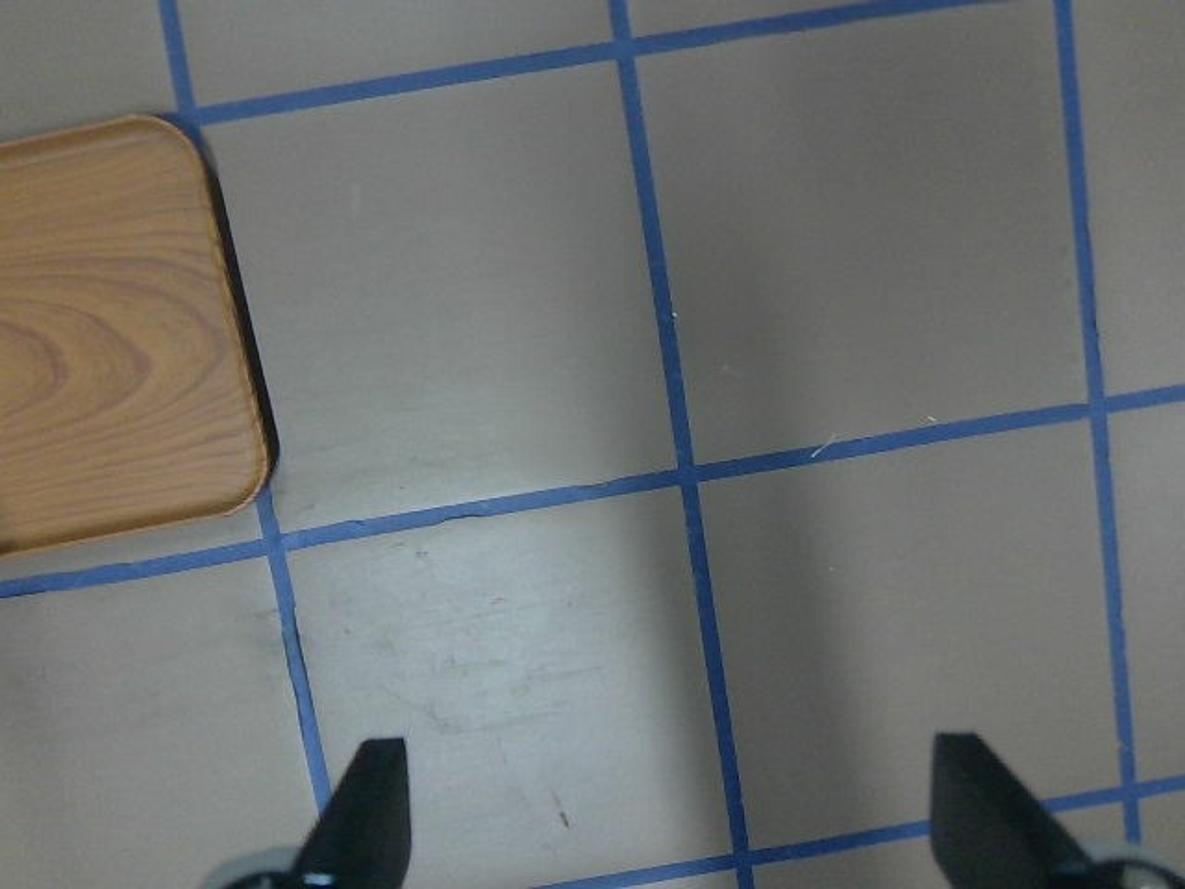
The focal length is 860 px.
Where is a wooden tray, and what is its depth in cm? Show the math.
Pixel: (130, 397)
Edges: (67, 133), (140, 526)
Size in the image = √((140 − 67)² + (526 − 133)²) = 400 px
True size ≈ 21.8 cm
Distance = focal length × true size / size in the image = 860 × 21.8 / 400 = 46.9 cm
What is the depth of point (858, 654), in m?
0.507
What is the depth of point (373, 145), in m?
0.469
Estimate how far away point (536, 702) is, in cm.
50.5
